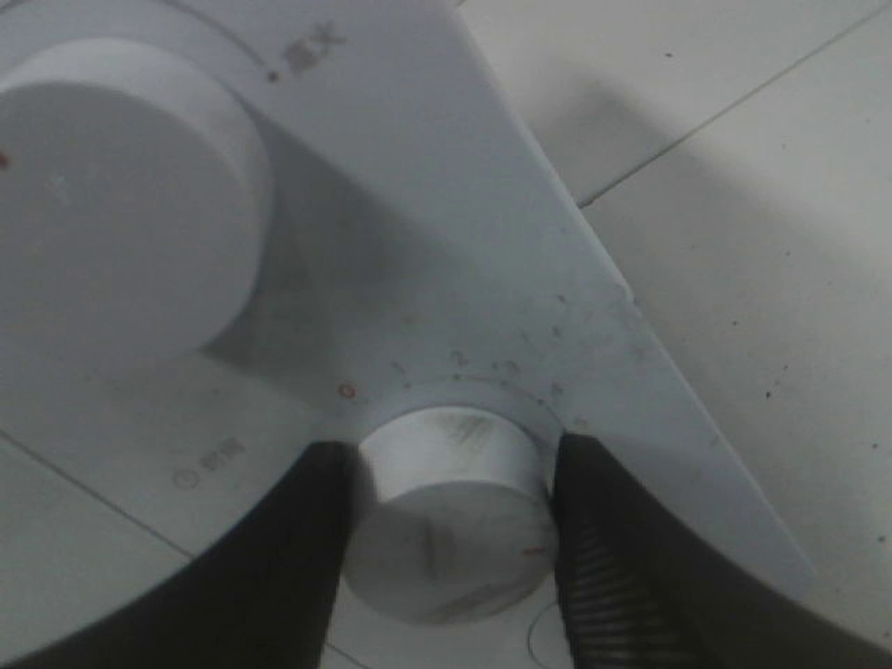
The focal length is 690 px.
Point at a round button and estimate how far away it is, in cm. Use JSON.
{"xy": [137, 173], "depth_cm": 7.7}
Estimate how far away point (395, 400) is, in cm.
11.8
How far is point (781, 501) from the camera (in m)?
0.206
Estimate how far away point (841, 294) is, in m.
0.245
